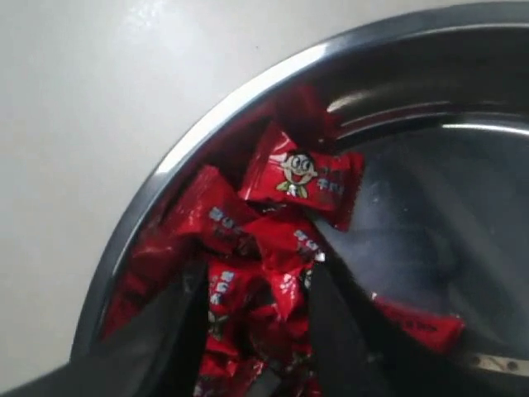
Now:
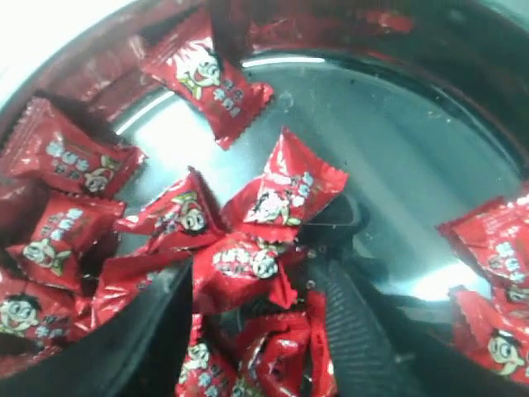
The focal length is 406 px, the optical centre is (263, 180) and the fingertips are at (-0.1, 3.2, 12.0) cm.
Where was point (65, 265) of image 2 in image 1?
[224, 330]
